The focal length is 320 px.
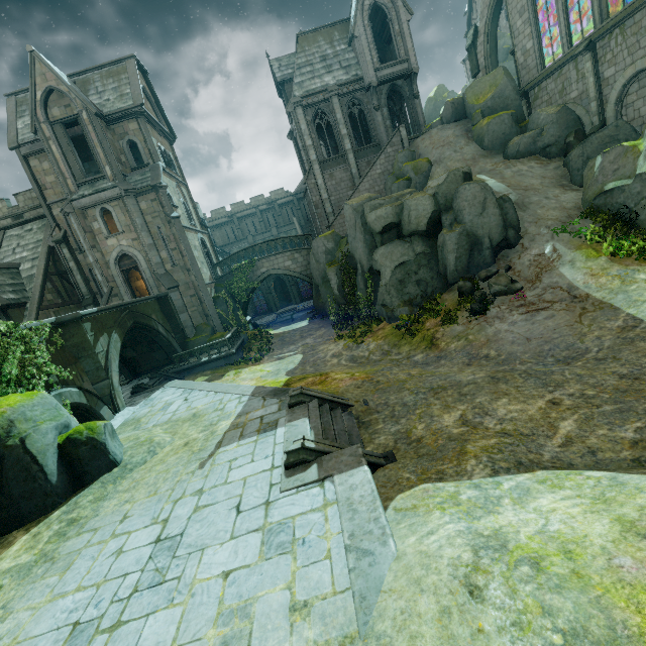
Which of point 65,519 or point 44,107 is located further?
point 44,107

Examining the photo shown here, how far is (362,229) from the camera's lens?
21.5 meters

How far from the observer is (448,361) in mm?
13156

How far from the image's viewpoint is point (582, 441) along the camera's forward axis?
6.51 metres

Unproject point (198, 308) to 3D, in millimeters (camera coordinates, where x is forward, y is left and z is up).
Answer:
(25078, 9679, 1136)

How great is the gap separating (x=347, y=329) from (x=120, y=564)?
1802 centimetres

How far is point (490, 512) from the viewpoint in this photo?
4.75m

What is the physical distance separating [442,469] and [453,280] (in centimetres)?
1256

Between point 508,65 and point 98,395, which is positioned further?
point 508,65

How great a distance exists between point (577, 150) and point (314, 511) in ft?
71.4

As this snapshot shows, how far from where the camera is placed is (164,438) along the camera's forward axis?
415 inches

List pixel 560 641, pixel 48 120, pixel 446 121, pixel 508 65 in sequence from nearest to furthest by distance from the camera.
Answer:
pixel 560 641 → pixel 48 120 → pixel 446 121 → pixel 508 65

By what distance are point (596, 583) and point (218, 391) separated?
503 inches

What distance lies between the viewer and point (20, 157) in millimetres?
23250

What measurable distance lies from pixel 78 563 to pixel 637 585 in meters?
8.64

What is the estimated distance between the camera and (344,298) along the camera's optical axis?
80.9 feet

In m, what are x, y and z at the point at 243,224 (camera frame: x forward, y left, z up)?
(47.81, 11.73, 14.57)

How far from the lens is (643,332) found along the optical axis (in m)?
9.64

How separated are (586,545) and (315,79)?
3498 cm

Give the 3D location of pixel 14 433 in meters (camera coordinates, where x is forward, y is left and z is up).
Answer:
(8.43, 8.05, -2.88)

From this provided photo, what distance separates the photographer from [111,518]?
7.36 m

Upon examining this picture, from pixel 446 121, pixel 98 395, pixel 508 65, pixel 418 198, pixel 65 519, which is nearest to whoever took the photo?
pixel 65 519
